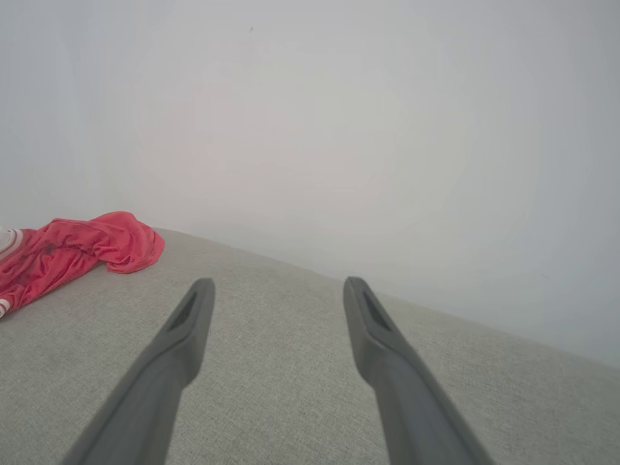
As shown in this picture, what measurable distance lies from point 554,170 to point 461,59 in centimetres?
18.8

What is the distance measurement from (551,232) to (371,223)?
24.3 centimetres

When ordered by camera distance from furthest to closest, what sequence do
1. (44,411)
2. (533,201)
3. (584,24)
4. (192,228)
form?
(192,228) > (533,201) > (584,24) > (44,411)

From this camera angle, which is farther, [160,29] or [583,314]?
[160,29]

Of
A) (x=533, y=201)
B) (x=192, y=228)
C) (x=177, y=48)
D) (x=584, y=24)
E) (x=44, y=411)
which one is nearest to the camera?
(x=44, y=411)

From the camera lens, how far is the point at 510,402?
282mm

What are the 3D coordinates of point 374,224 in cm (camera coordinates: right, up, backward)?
(10.8, 1.4, -55.8)

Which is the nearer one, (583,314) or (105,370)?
(105,370)

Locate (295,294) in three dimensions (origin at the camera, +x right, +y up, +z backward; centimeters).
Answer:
(-1.8, -7.8, -40.0)

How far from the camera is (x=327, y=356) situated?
308mm

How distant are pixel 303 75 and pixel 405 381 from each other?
0.524 metres

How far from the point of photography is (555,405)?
28.4cm

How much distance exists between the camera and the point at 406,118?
48.1 centimetres

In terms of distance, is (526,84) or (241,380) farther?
(526,84)

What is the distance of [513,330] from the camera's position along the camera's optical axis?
529mm

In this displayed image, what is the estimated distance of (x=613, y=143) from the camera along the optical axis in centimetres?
41.0

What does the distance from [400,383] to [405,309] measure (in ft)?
1.134

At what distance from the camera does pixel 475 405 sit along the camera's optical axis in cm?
27.3

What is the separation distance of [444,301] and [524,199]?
19.5cm

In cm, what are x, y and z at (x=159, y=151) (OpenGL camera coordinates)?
(-35.1, 19.0, -70.9)

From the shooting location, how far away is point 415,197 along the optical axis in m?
0.517

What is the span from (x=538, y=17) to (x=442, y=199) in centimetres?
24.3

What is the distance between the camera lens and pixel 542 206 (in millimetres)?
461
